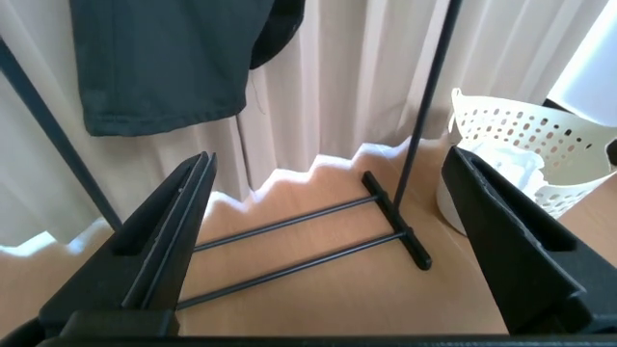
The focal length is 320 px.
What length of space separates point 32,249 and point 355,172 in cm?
114.6

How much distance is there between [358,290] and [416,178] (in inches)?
20.93

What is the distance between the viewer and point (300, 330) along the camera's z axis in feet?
2.638

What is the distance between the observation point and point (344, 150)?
3.967ft

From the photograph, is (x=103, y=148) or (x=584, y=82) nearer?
(x=103, y=148)

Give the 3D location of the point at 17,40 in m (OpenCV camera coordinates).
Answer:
(-0.576, -0.270, 0.638)

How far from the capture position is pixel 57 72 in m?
0.703

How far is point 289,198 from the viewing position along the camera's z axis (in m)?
1.152

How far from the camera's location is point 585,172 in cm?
90.3

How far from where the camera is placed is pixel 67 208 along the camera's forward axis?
1012 millimetres

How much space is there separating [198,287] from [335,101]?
0.718m

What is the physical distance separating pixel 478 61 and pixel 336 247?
843 mm

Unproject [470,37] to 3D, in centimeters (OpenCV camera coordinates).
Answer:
(55.5, -45.6, 104.4)

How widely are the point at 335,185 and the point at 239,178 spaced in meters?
0.356

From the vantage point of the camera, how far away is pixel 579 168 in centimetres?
92.8

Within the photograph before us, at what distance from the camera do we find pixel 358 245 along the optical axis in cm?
98.0

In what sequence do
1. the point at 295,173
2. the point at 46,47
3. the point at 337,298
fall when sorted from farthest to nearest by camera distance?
the point at 295,173, the point at 337,298, the point at 46,47

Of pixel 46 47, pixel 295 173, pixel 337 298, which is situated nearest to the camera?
pixel 46 47

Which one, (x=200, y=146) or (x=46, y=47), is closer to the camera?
(x=46, y=47)

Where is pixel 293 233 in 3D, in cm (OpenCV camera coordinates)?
(-3.5, 19.5, 103.5)

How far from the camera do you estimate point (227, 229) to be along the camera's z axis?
1052 mm

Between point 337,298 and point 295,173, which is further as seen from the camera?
point 295,173

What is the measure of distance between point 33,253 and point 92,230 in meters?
0.174
